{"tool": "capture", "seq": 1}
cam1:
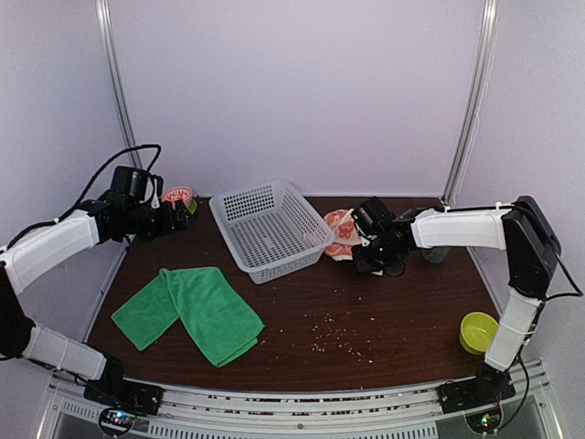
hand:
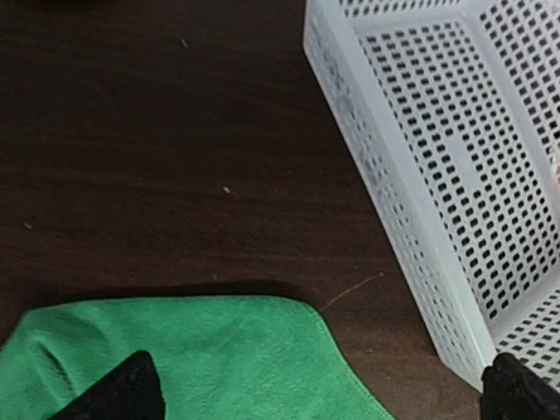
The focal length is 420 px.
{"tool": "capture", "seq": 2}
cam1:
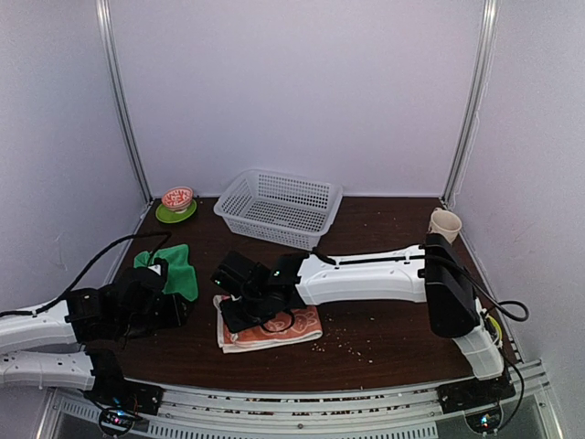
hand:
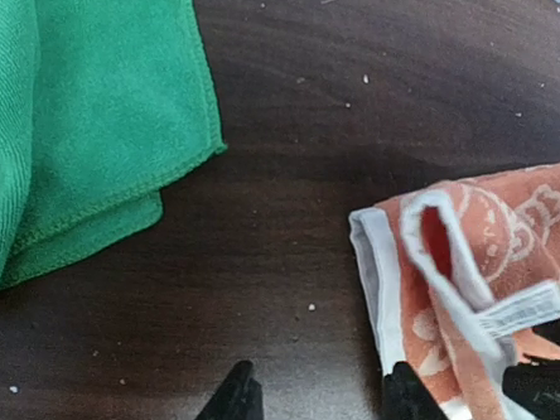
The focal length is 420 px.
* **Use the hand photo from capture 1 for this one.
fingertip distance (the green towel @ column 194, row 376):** 16.0 cm.
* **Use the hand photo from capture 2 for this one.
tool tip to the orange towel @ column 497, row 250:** 12.4 cm.
